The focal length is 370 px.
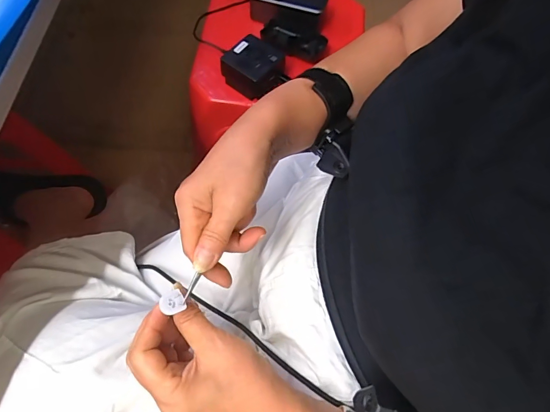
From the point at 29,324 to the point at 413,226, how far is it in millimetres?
328

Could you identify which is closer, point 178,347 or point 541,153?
point 541,153

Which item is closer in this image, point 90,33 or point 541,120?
point 541,120

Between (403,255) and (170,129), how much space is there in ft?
3.194

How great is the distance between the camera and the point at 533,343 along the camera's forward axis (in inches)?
7.10

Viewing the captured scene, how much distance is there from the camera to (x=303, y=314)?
0.324m

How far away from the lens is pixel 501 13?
0.247 meters

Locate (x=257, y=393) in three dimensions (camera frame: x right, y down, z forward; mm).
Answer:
(-12, 127, 251)

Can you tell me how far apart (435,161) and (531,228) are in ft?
0.209

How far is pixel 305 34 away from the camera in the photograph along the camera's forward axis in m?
0.635

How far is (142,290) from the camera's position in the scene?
0.401 meters

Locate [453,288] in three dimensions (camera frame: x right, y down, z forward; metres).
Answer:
(0.097, 0.045, 0.210)

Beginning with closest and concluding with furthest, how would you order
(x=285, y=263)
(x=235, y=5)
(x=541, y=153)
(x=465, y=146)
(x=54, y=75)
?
(x=541, y=153), (x=465, y=146), (x=285, y=263), (x=235, y=5), (x=54, y=75)

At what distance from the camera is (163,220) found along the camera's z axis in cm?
91.2

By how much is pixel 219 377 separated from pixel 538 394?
176mm

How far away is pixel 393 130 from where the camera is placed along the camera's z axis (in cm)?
26.9

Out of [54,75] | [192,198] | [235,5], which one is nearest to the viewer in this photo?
[192,198]

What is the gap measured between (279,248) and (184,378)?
15.5 cm

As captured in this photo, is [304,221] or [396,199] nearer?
[396,199]

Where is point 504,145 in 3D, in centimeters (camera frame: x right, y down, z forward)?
(13.1, -3.5, 22.2)

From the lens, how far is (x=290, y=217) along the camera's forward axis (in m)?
0.388

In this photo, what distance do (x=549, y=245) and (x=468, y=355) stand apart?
6.8 cm

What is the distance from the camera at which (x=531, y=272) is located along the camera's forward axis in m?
0.193
